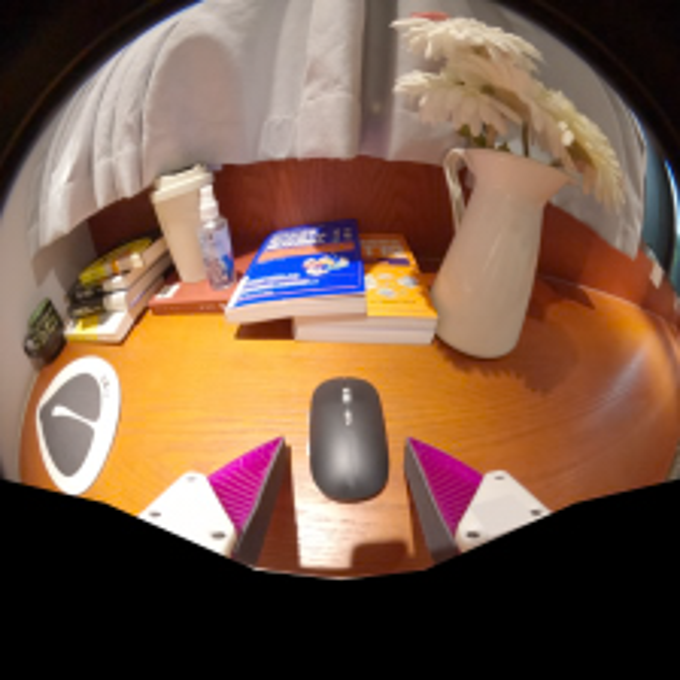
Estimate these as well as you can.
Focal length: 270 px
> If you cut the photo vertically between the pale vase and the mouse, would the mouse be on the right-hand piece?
No.
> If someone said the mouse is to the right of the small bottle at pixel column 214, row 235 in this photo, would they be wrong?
No.
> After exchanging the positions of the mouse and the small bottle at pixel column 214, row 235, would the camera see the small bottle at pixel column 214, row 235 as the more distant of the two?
No.
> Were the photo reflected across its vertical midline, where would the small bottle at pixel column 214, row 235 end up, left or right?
Right.
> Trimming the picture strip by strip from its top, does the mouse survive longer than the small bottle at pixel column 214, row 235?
Yes.
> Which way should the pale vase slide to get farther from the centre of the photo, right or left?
Right.
